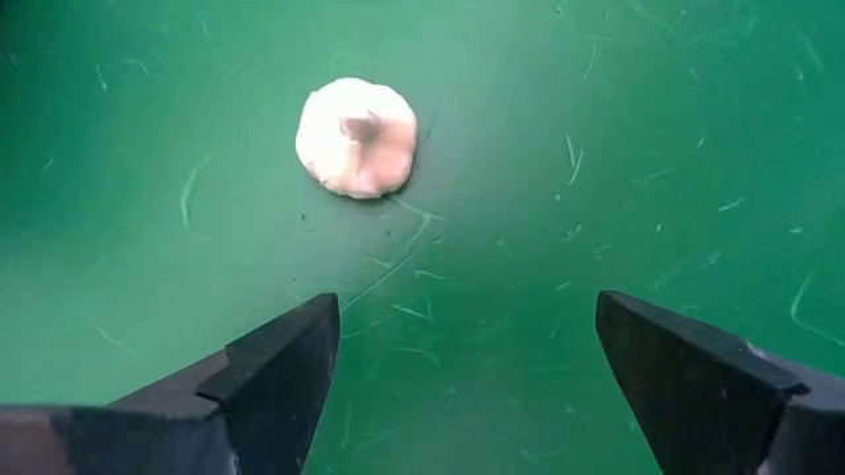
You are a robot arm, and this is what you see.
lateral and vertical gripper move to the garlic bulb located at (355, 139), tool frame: left: 3 cm, then up: 4 cm
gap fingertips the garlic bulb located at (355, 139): 6 cm
